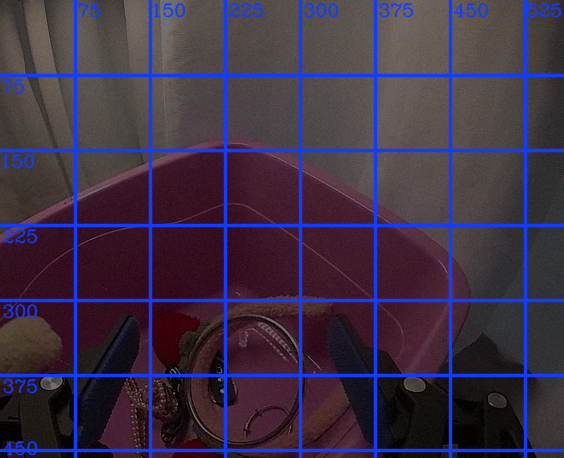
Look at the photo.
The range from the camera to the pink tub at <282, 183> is 10.3 inches.
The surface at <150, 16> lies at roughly 11.6 inches from the camera.
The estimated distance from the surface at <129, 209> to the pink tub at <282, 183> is 5.1 inches.
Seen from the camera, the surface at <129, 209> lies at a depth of 9.3 inches.
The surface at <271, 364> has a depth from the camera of 11.9 inches.
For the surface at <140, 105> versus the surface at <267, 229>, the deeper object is the surface at <140, 105>.
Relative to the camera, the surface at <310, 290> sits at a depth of 11.1 inches.
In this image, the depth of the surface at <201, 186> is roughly 10.9 inches.
